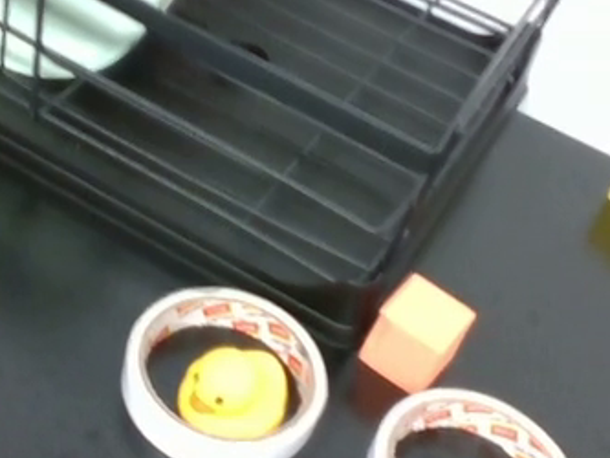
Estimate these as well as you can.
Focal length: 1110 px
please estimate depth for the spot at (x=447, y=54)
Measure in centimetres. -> 76.5
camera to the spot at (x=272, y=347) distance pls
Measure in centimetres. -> 54.3
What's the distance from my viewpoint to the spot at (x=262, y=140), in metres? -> 0.649
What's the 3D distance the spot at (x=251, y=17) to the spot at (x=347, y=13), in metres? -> 0.072
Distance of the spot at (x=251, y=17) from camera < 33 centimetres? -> No.
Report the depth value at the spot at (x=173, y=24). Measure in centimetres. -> 49.9
